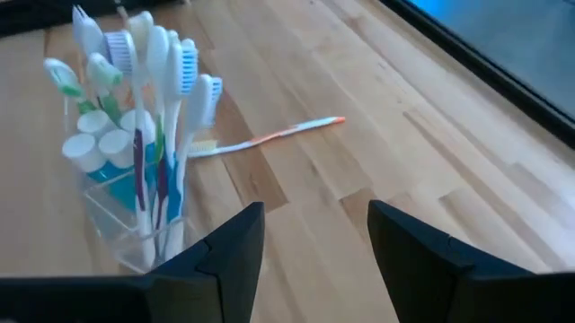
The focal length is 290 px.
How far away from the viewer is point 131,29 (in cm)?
18.3

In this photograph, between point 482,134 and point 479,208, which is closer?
point 479,208

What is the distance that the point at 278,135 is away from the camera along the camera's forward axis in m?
0.335

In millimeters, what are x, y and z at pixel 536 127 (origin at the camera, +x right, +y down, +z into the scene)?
(290, -40, 343)

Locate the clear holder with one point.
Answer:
[135,223]

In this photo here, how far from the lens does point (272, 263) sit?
255mm

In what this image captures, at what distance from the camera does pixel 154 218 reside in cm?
20.5

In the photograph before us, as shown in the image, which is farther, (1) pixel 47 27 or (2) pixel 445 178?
(1) pixel 47 27

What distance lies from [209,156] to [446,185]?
253mm

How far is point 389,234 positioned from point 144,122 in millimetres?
187

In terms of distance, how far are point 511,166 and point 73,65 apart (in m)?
0.576

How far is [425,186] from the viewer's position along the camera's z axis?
0.981 feet

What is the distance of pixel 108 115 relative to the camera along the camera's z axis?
0.746 ft

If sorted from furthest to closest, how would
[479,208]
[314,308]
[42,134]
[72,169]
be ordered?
[42,134], [72,169], [479,208], [314,308]

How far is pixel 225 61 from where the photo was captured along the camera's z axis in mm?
415

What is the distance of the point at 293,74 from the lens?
1.310 ft

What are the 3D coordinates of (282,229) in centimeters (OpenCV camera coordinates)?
(-1.0, 6.4, 27.3)

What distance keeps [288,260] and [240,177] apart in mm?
100
